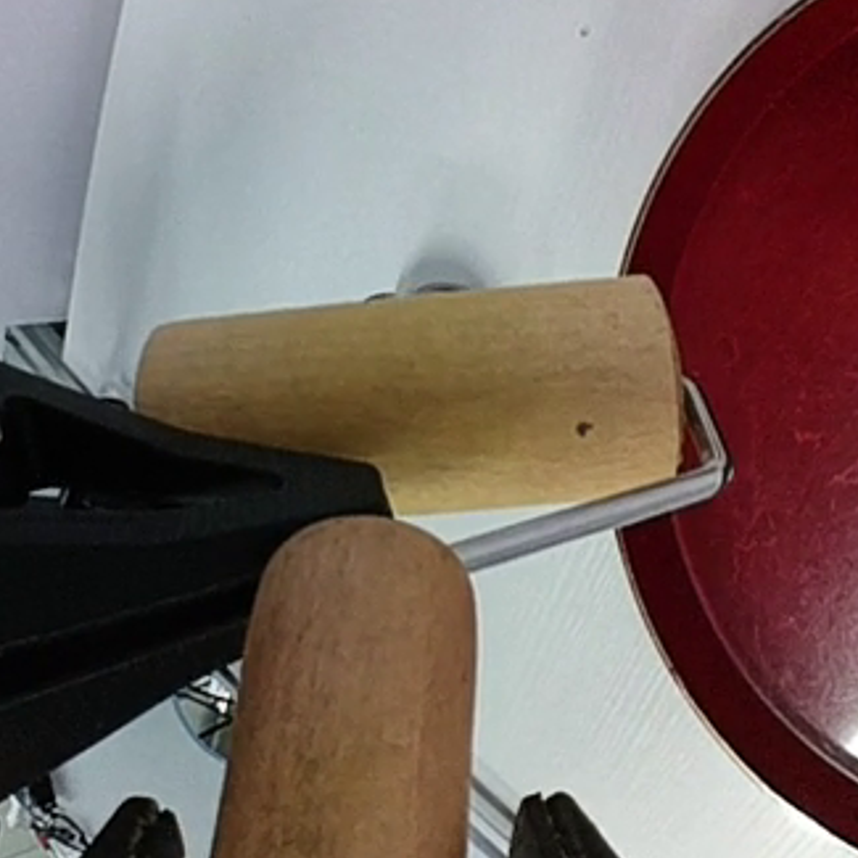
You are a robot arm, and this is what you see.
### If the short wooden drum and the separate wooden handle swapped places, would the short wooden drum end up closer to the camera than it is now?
Yes

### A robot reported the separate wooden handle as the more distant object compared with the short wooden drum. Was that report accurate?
No

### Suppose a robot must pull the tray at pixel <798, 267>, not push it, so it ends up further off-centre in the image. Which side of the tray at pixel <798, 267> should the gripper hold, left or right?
Right

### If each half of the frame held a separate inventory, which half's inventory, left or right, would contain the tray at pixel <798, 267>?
Right

